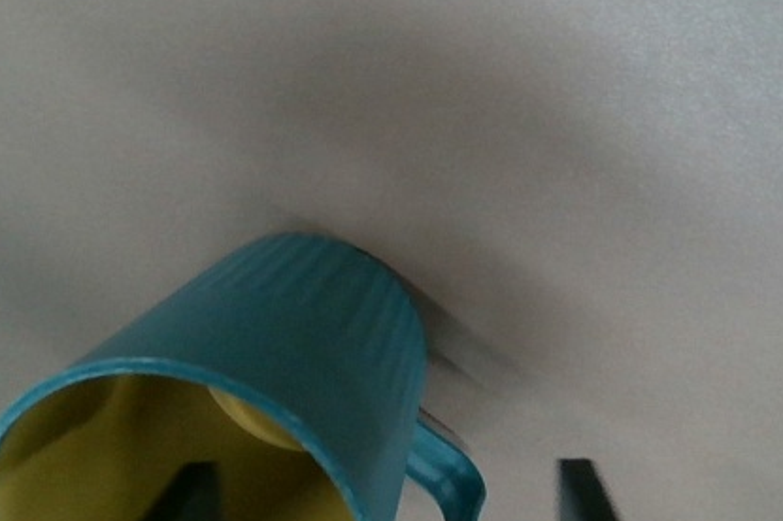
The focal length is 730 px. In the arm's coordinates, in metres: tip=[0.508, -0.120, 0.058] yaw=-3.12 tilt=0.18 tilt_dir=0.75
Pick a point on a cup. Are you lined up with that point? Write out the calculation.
Cup: at (302, 333)
Where the gripper would land: (388, 485)
Error right in the picture: about -0.016 m
Error up in the picture: about 0.037 m
Picture right, in the arm's axes = (cos(yaw), sin(yaw)) = (cos(-3.12), sin(-3.12)) = (-1.000, -0.022)
Picture up, in the arm's axes = (-sin(yaw), cos(yaw)) = (0.022, -1.000)
Move = error right * picture right + error up * picture up = -0.016 * (-1.000, -0.022) + 0.037 * (0.022, -1.000) = (0.017, -0.037) m
Goal = tip + move = (0.508, -0.120) + (0.017, -0.037) = (0.525, -0.157) m
Distance to move = sqrt(0.017^2 + (-0.037)^2) = 0.041 m
Lined up (within 0.02 m)? 0.041 >= 0.02, so no
